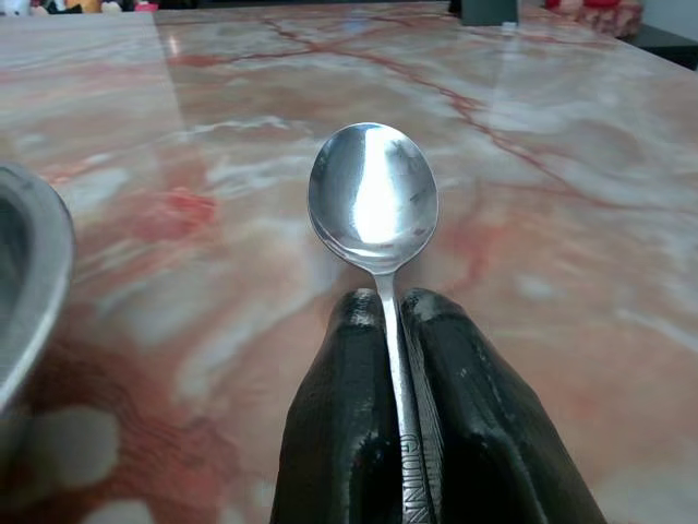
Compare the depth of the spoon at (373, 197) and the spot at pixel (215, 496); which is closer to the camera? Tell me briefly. The spot at pixel (215, 496), I think.
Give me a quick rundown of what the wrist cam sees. Two black gripper fingers are holding a shiny metal spoon upright in the frame, over a glossy marble-patterned surface in pink, red and white. A rounded metal rim is partly visible at the left edge. A few cut-off items sit along the far edge, including something dark and boxy and something red at the top right.
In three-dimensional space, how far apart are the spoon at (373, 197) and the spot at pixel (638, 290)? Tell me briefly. 92 mm or so.
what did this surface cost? Can't tell from a photo.
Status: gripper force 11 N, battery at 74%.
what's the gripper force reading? The gripper force is 11 N.
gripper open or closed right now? It's closed, with the two black fingers pinched around a spoon handle.
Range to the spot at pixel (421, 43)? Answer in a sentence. Its depth is about 443 mm.
